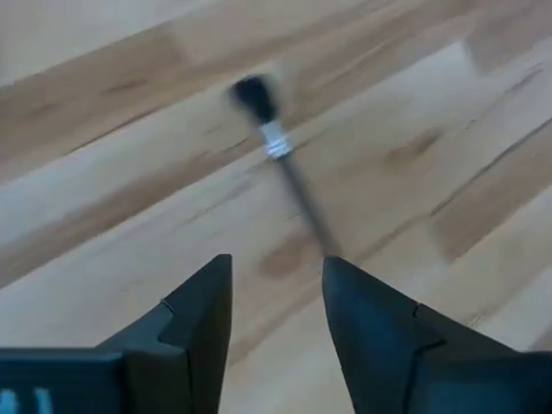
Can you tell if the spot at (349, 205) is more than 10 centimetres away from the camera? Yes
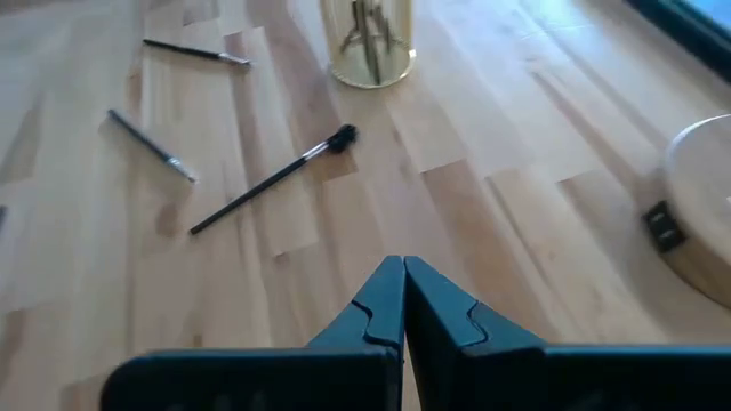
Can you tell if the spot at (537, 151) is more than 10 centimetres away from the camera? Yes
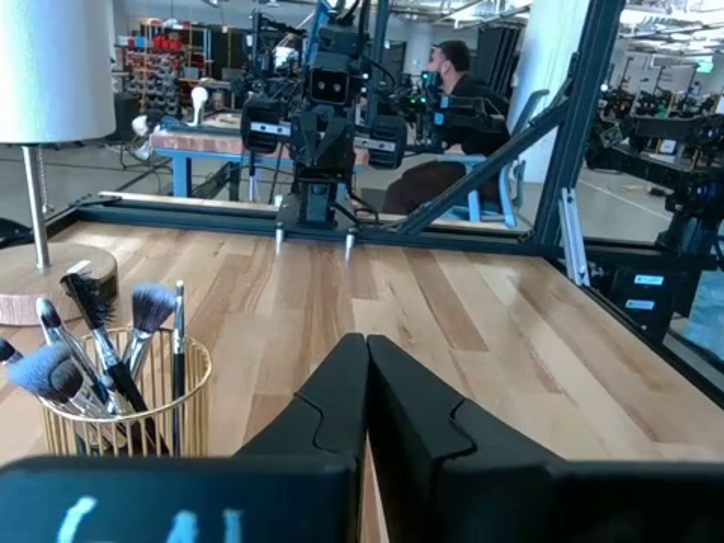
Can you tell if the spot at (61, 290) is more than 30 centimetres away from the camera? Yes
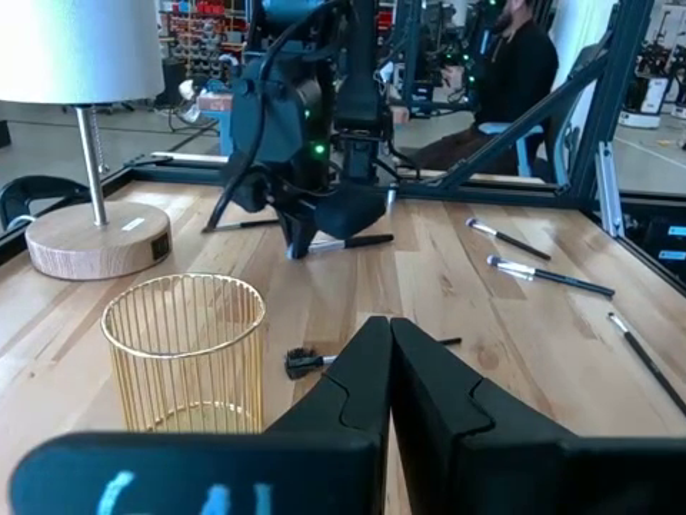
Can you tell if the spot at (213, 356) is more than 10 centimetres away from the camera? Yes
